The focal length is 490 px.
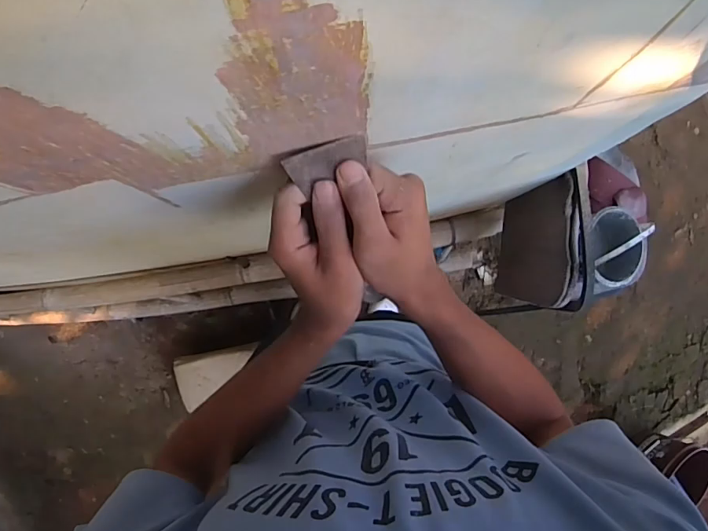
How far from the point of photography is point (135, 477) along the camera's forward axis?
375 mm

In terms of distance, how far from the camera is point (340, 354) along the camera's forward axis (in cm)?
56.6

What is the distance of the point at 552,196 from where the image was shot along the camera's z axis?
0.893m

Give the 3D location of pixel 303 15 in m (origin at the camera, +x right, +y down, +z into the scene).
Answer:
(-0.015, -0.085, 0.148)

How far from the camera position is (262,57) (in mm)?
173

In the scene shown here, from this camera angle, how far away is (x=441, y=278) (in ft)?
1.256

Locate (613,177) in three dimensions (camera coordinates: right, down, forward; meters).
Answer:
(0.764, -0.206, 1.242)

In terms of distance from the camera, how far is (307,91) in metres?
0.221

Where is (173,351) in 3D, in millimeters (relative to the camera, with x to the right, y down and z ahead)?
(-663, 344, 1730)

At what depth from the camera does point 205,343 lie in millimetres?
1790

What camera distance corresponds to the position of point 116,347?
1.675 metres

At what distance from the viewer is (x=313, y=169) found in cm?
32.4
